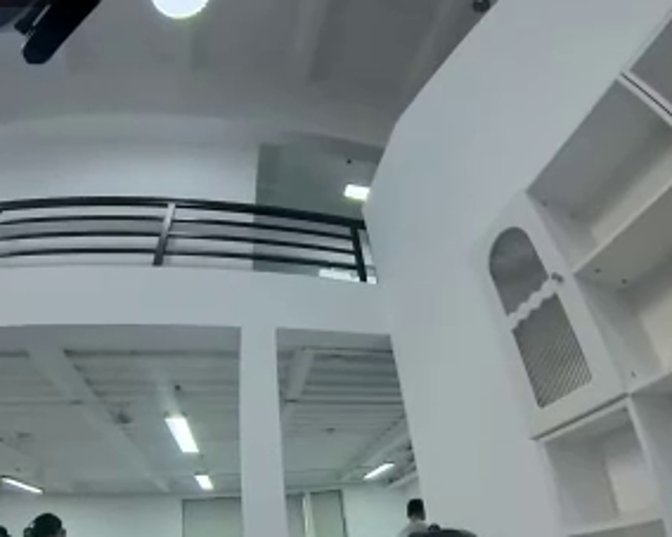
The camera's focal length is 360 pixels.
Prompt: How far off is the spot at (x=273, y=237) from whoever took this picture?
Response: It's 320.4 cm away.

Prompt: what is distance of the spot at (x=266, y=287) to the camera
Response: 242.4 cm.

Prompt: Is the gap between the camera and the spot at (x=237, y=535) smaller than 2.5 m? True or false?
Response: False

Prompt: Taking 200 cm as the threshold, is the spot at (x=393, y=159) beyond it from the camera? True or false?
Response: True

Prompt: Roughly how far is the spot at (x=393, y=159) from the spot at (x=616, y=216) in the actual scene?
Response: About 203.1 cm.

